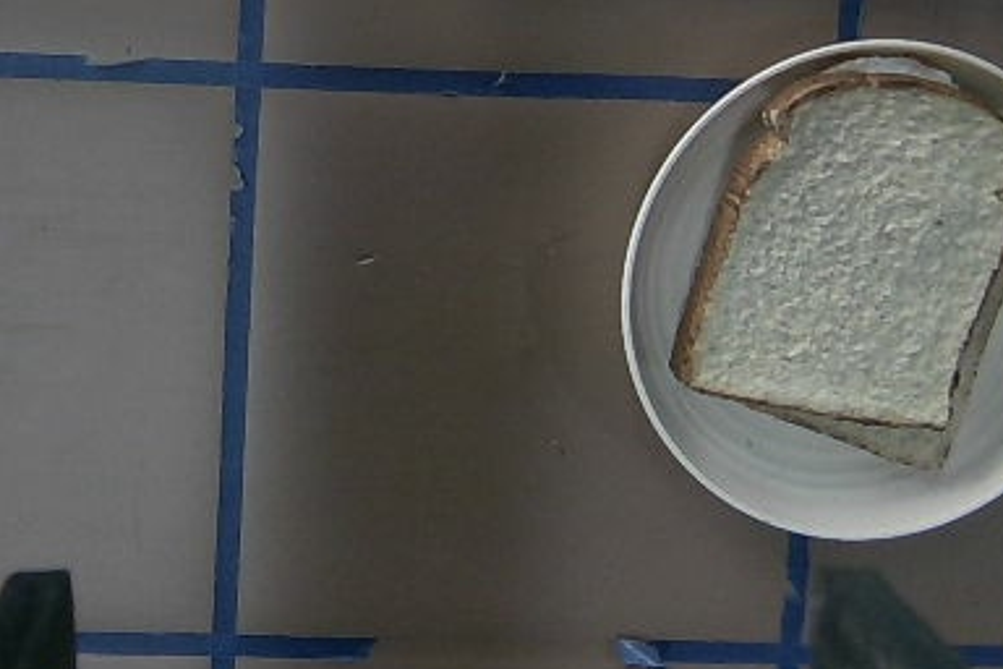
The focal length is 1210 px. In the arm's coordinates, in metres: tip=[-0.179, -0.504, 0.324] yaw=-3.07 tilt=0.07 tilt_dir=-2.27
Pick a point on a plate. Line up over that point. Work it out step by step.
Plate: at (792, 476)
Going straight down, the gripper lands at: (337, 257)
Gap right in the picture ≈ 0.185 m
Gap up in the picture ≈ -0.094 m
Picture right, in the arm's axes = (cos(yaw), sin(yaw)) = (cos(-3.07), sin(-3.07)) = (-0.997, -0.072)
Picture up, in the arm's axes = (-sin(yaw), cos(yaw)) = (0.072, -0.997)
Move = gap right × picture right + gap up × picture up = 0.185 × (-0.997, -0.072) + (-0.094) × (0.072, -0.997) = (-0.191, 0.080) m
Target = tip + move = (-0.179, -0.504) + (-0.191, 0.080) = (-0.370, -0.424) m
Distance to move = √((-0.191)² + 0.080²) = 0.207 m
Lined up before moving (within 0.02 m)? 0.207 ≥ 0.02, so no
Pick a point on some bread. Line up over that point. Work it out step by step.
Bread: at (850, 278)
Going straight down, the gripper lands at: (337, 257)
Gap right in the picture ≈ 0.193 m
Gap up in the picture ≈ -0.008 m
Picture right, in the arm's axes = (cos(yaw), sin(yaw)) = (cos(-3.07), sin(-3.07)) = (-0.997, -0.072)
Picture up, in the arm's axes = (-sin(yaw), cos(yaw)) = (0.072, -0.997)
Move = gap right × picture right + gap up × picture up = 0.193 × (-0.997, -0.072) + (-0.008) × (0.072, -0.997) = (-0.193, -0.006) m
Target = tip + move = (-0.179, -0.504) + (-0.193, -0.006) = (-0.372, -0.510) m
Distance to move = √((-0.193)² + (-0.006)²) = 0.193 m
Lined up before moving (within 0.02 m)? 0.193 ≥ 0.02, so no
